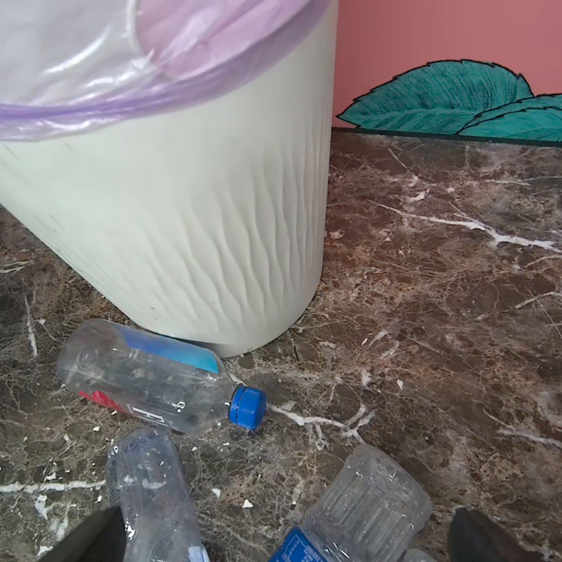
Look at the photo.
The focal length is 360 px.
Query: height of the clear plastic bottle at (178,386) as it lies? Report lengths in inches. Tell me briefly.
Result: I'd say 2.4 inches.
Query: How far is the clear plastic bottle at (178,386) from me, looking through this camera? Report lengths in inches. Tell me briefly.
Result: Close to 11.0 inches.
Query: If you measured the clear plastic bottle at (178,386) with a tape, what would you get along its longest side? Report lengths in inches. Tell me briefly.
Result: Around 7.2 inches long.
